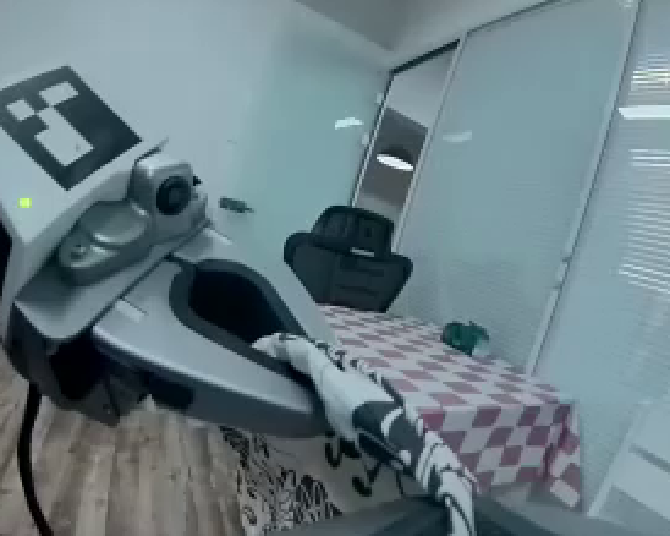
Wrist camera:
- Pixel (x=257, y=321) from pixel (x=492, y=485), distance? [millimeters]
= 929
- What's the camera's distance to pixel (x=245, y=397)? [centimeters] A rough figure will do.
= 14
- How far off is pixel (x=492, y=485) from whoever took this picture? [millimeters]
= 809
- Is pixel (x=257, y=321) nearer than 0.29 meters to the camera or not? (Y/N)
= Y.
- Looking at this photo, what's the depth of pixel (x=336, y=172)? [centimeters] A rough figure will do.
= 295
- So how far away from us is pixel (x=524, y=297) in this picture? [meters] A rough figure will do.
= 1.16
